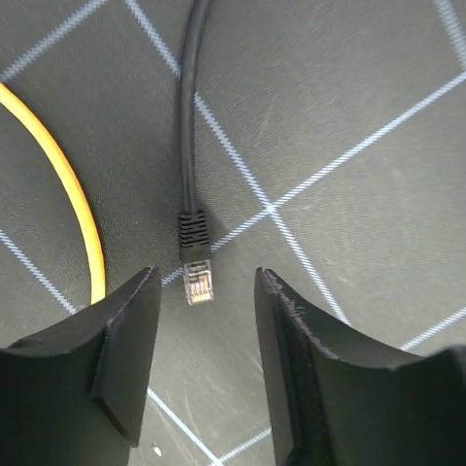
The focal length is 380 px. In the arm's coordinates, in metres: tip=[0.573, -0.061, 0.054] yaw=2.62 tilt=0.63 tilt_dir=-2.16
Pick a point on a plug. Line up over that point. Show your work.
Plug: pixel (197, 282)
Spot straight below the gripper: (204, 261)
Error right in the image ≈ -0.003 m
Error up in the image ≈ -0.011 m
Image right, in the arm's axes = (cos(yaw), sin(yaw)) = (cos(2.62), sin(2.62)) = (-0.867, 0.498)
Image up, in the arm's axes = (-sin(yaw), cos(yaw)) = (-0.498, -0.867)
Move = error right * image right + error up * image up = -0.003 * (-0.867, 0.498) + (-0.011) * (-0.498, -0.867) = (0.008, 0.008) m
Goal = tip + move = (0.573, -0.061) + (0.008, 0.008) = (0.581, -0.053) m
Length of the move = sqrt(0.008^2 + 0.008^2) = 0.011 m
Lined up already (within 0.02 m)? 0.011 < 0.02, so yes
